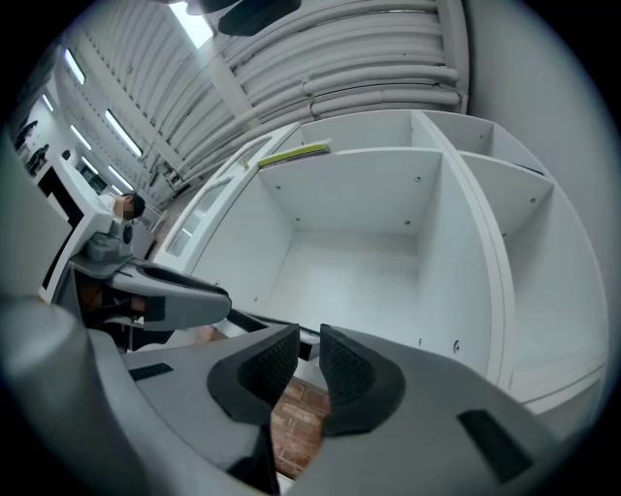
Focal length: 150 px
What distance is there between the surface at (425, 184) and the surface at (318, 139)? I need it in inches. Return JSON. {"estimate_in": 17.1}
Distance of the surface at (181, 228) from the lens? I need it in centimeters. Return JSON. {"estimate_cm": 33.6}
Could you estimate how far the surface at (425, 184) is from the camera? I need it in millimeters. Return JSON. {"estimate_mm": 226}
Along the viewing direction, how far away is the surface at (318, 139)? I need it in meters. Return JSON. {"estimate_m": 0.483}
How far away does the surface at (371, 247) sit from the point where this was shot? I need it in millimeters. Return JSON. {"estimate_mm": 387}
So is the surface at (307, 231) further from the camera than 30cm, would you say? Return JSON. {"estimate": true}
